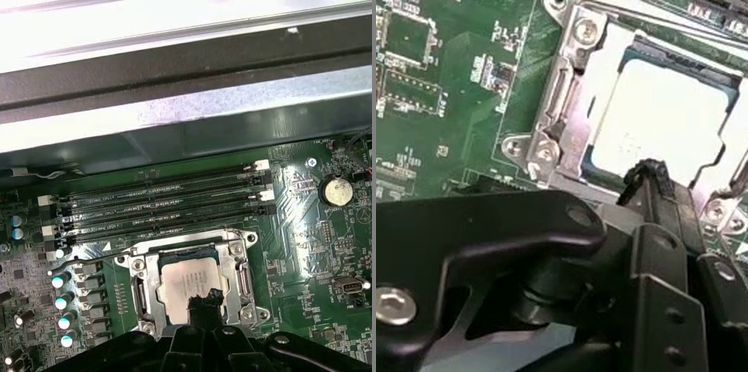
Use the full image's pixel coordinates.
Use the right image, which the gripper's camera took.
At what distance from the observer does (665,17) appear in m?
0.19

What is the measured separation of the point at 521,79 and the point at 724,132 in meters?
0.08

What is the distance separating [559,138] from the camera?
0.21 metres

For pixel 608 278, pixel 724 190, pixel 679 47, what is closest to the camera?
pixel 608 278

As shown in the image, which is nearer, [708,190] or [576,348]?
[576,348]

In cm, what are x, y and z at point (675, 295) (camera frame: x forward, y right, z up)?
(9.8, 2.0, -2.0)

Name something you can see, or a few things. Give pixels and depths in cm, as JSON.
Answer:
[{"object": "cpu", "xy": [661, 114], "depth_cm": 19.9}]

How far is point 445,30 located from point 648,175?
9.3 cm

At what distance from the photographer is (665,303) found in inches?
3.69

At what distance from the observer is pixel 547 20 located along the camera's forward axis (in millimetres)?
198

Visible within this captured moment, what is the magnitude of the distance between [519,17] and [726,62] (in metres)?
0.07

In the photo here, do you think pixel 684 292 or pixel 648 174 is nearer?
pixel 684 292

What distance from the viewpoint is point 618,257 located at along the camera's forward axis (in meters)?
0.12

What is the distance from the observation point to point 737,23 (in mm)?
189

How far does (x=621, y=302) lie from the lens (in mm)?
100

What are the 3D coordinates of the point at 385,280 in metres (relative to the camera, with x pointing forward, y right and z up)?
(0.078, -0.024, -0.013)

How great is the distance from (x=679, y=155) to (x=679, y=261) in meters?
0.10

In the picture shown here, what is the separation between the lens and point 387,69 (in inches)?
8.35
